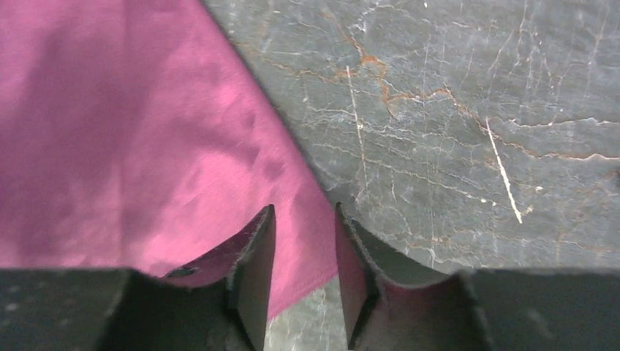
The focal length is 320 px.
Q1. If you want to line up with the cloth at (149,153), is it a left or a right move?
A1. left

Q2. Tool tip moves 80 millimetres along its heading. Still short of the cloth at (149,153) afterwards? True or false?
A2. false

